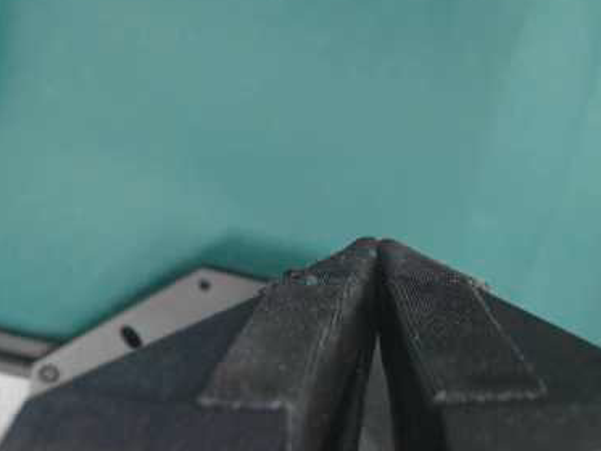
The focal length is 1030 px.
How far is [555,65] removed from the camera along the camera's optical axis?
15.12 inches

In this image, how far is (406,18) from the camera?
0.378 meters

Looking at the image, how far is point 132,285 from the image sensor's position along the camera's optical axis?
407 millimetres

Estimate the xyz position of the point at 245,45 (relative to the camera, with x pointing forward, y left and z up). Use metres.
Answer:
(0.380, 0.020, 0.066)

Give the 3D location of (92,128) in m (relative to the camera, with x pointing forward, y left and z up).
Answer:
(0.389, 0.078, 0.036)

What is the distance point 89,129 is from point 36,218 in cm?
4.1

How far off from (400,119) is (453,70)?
0.027 metres

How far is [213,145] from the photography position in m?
0.391

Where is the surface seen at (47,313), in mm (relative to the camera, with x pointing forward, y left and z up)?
(411, 100, -35)

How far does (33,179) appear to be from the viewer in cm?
39.5

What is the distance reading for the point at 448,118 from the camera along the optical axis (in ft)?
1.277

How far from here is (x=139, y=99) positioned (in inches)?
15.18

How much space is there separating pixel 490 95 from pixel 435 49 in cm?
2.8

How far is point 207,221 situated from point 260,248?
0.023 meters

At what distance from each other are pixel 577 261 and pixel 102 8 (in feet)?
0.683

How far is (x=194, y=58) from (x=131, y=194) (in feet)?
0.189

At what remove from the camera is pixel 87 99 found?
0.385m

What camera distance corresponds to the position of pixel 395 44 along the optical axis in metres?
0.380
